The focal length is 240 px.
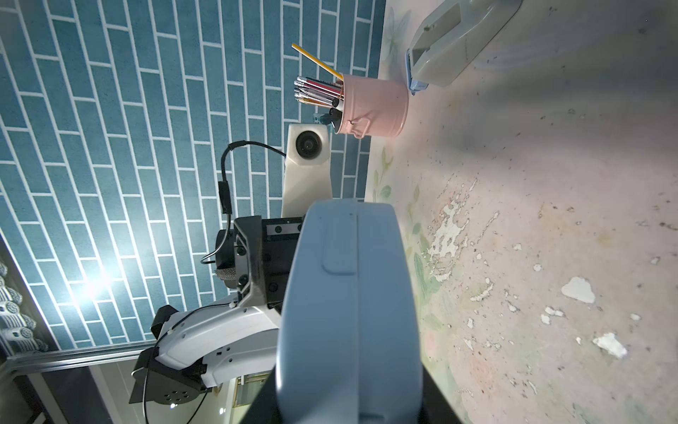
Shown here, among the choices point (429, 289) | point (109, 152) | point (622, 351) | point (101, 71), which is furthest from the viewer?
point (109, 152)

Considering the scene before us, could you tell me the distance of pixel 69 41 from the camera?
1.432 feet

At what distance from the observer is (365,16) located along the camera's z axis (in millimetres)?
532

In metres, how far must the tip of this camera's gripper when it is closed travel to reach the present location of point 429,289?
0.302

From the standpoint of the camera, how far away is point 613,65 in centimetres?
16.1

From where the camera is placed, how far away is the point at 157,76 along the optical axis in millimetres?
482

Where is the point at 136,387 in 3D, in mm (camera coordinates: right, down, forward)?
(-302, 229, 349)

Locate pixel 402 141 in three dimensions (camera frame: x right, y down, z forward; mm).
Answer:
(110, -131, 430)

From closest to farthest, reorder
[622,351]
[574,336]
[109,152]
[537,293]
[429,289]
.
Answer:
[622,351] < [574,336] < [537,293] < [429,289] < [109,152]

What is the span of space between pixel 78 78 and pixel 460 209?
0.715m

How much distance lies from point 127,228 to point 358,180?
1.909 ft

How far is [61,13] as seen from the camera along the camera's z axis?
0.422m

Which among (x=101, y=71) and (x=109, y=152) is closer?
(x=101, y=71)

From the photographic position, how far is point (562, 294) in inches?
7.55

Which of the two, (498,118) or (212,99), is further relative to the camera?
(212,99)

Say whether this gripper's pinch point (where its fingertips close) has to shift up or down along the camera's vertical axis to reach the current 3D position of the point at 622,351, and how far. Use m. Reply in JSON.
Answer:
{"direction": "down", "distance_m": 0.032}

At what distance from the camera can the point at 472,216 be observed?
28.0 centimetres

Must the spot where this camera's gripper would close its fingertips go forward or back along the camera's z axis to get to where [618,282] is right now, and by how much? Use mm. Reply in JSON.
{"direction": "forward", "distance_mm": 65}

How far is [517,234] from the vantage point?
228 millimetres

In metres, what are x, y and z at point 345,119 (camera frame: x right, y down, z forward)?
(0.006, -0.154, 0.391)

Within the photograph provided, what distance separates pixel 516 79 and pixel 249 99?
50.1cm

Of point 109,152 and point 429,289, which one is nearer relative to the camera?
point 429,289

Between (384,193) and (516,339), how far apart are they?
335 mm

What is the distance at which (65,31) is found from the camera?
0.431 metres

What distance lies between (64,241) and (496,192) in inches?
33.89

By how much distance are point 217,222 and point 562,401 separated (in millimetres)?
669

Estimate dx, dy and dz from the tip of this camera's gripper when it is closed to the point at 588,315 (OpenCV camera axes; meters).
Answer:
(0.182, 0.015, 0.081)
